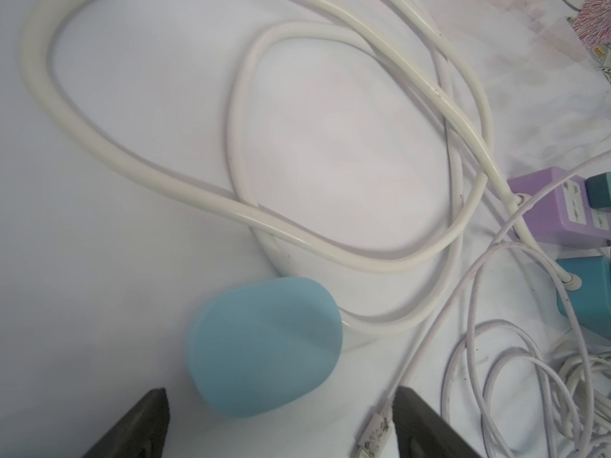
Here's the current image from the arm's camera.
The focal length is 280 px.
Operator: If a printed copy of the photo were rotated by 180 degrees once, where would the teal power strip at x=601, y=316 be, left or right?
Robot: Left.
Operator: For a loop over y counting down from height-1 in top-left-origin pixel coordinates, which is reached first, the teal power strip at x=601, y=316 or the purple power strip at x=562, y=219?
Robot: The teal power strip.
Operator: Using top-left origin pixel coordinates, which of the purple power strip at x=562, y=219 or the teal power strip at x=601, y=316 has the maximum vertical coordinate?
Robot: The teal power strip.
